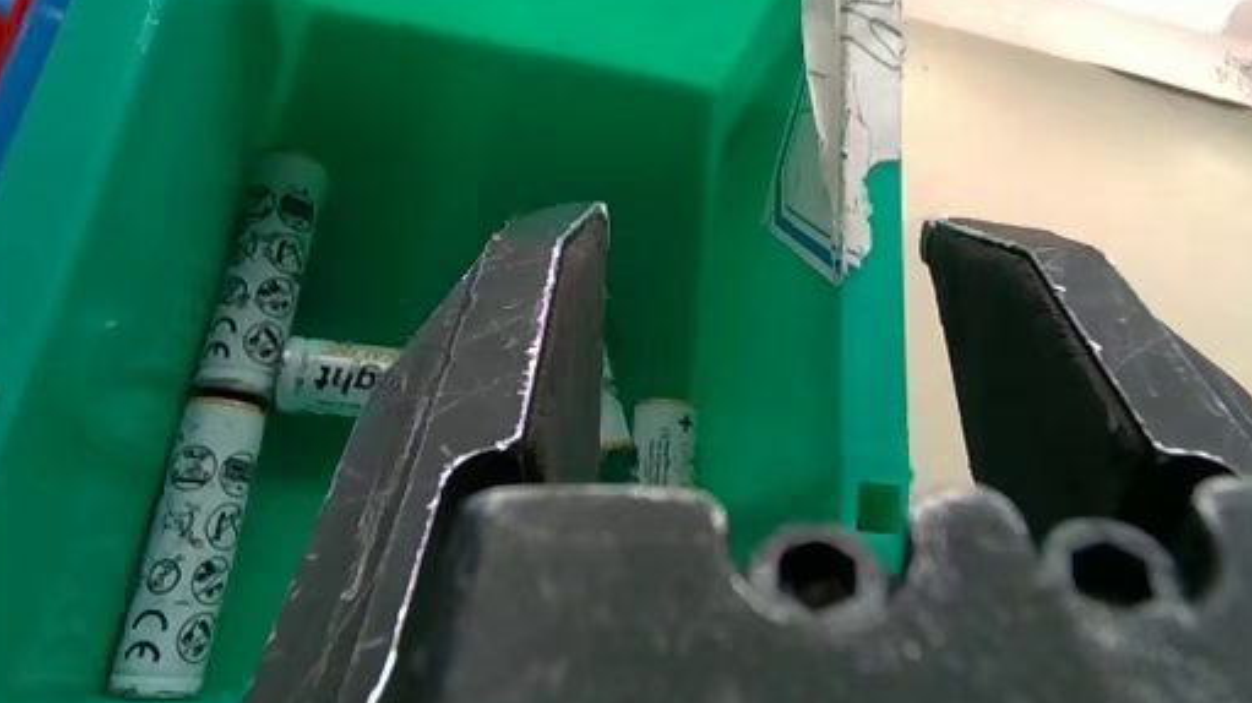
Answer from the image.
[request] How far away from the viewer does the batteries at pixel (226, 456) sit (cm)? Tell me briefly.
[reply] 15.7 cm from the camera.
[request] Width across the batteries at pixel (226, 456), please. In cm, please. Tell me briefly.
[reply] It's about 1.3 cm across.
